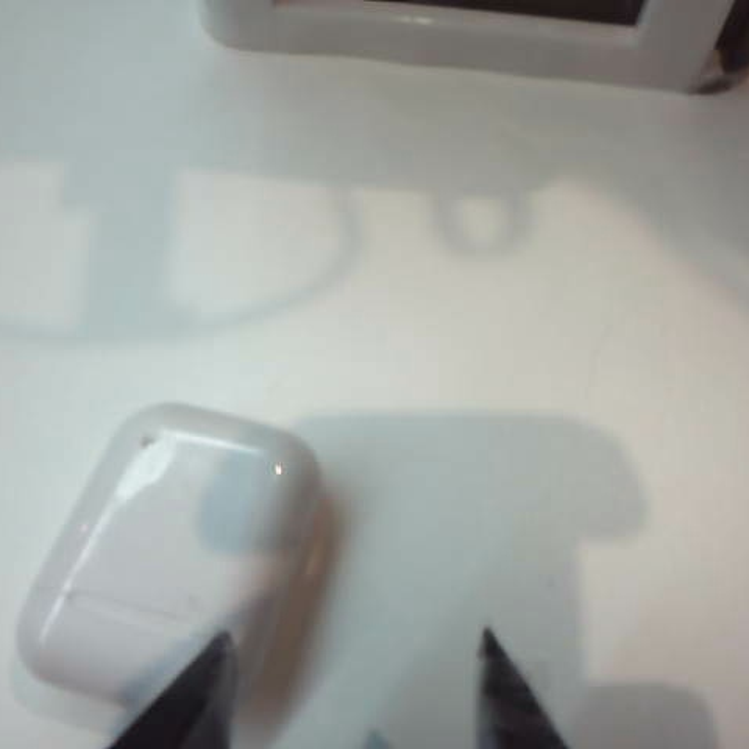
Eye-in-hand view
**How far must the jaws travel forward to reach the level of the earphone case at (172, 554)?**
2.8 cm

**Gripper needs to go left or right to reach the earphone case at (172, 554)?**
left

